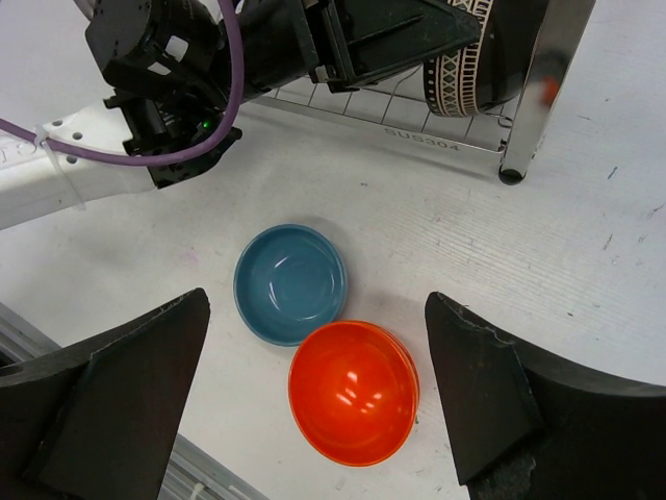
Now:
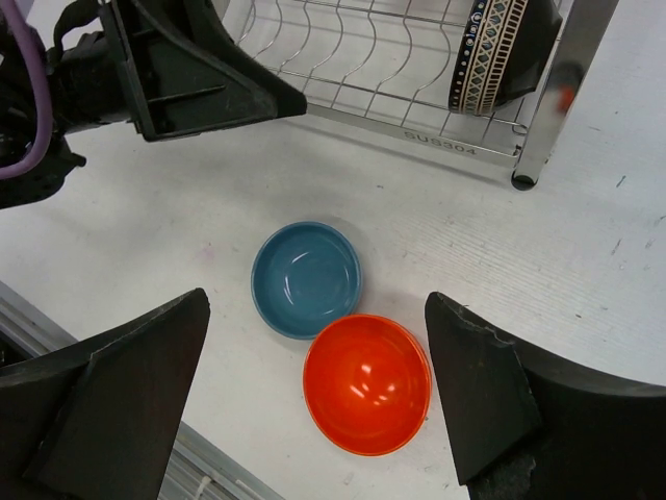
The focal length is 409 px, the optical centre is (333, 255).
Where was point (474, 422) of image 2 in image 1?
on the gripper
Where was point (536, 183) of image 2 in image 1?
[524, 177]
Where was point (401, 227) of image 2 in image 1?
[386, 226]
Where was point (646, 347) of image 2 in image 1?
[640, 345]
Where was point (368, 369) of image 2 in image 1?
[355, 376]
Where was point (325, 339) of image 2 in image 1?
[309, 345]
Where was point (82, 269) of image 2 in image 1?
[66, 276]
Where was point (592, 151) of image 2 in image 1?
[582, 142]
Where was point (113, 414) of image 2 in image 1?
on the gripper
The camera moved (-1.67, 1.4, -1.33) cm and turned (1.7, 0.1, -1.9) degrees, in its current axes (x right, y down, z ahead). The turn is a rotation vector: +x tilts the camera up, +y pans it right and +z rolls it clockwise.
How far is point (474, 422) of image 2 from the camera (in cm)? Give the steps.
In image 1: it moves with the camera, so can't triangulate
Depth by eye ~ 10.1 cm
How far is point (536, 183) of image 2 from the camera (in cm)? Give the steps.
In image 1: (524, 177)
Lens distortion: small
Corrected for the turn = (524, 177) rotated by (-1.7, -0.1, 1.9) degrees = (524, 196)
Shift in y = 196 - 183 = 13 px
Pixels from centre = 196 - 255 = -59 px
Depth = (focal length * move down - pixels from centre * move ahead) / shift = (409 * 1.4 - (-59) * (-1.33)) / 13 = (572.6 - 78.47) / 13 = 494.13 / 13 = 38.0 cm
